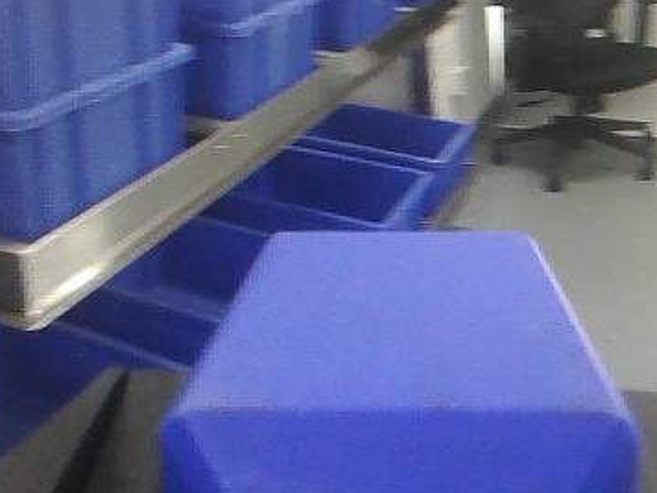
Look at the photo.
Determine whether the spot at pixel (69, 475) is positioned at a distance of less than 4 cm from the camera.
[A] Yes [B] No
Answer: B
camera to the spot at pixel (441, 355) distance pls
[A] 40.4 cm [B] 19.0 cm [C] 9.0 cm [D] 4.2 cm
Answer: C
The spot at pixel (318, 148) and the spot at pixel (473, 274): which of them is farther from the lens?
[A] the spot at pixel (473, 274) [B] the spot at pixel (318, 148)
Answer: B
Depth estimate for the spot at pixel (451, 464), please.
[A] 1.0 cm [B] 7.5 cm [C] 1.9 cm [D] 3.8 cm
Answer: B
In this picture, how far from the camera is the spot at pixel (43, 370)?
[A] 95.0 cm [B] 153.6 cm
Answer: B
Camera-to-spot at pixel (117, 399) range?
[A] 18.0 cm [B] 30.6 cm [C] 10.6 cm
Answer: C
